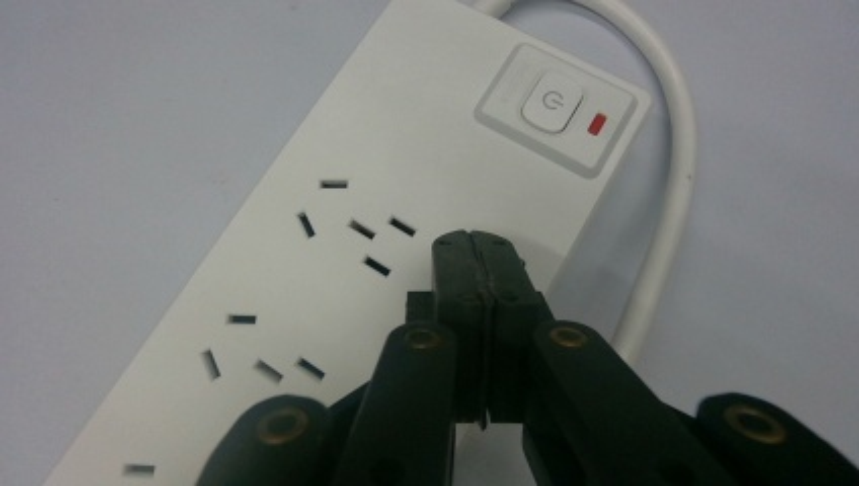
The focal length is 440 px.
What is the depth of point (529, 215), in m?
0.12
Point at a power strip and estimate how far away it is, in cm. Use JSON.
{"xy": [466, 132], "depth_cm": 12.3}
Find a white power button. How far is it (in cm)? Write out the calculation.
Pixel: (554, 102)
Edges: (533, 91), (572, 114)
Size in the image = √((572 − 533)² + (114 − 91)²) = 45 px
Physical size ≈ 1.2 cm
Distance = focal length × physical size ÷ size in the image = 440 × 1.2 ÷ 45 = 11.7 cm
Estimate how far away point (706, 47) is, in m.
0.15
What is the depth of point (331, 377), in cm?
11.1
